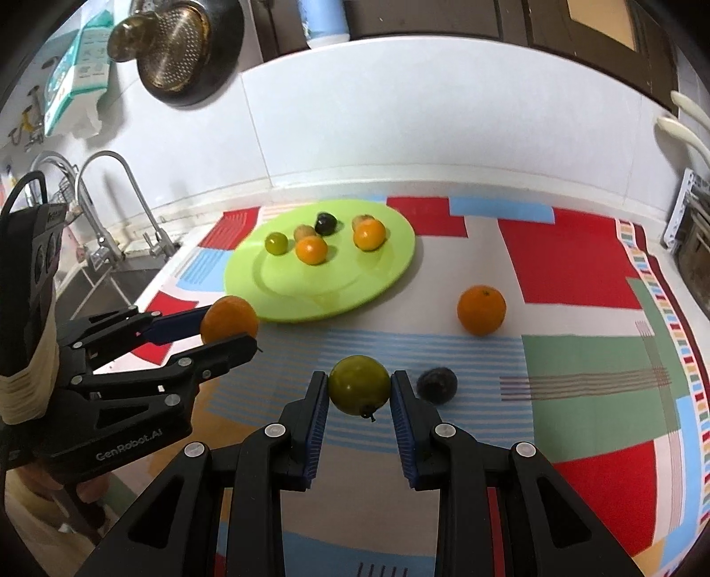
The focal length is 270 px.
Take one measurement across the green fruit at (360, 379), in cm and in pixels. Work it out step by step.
Actual size: about 2.7 cm
Endpoints: (352, 414), (366, 356)
Size in the image = sqrt((366 - 352)^2 + (414 - 356)^2) = 60 px
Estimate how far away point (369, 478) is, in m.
0.148
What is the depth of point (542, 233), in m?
0.286
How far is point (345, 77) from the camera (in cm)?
25.7
